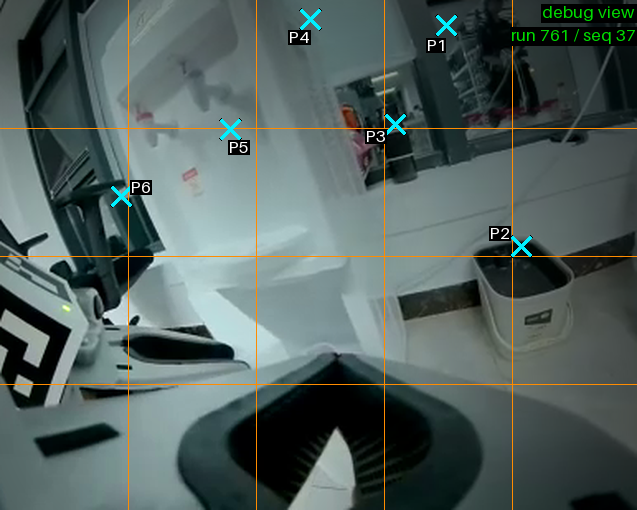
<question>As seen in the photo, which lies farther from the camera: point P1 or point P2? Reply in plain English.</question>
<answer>Probably point P1.</answer>
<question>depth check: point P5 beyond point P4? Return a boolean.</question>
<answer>False</answer>
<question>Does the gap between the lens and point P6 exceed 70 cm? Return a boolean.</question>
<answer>True</answer>
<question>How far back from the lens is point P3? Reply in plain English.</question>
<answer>Maybe 66.2 cm.</answer>
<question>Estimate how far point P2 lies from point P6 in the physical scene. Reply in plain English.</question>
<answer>The distance is about 177.7 cm.</answer>
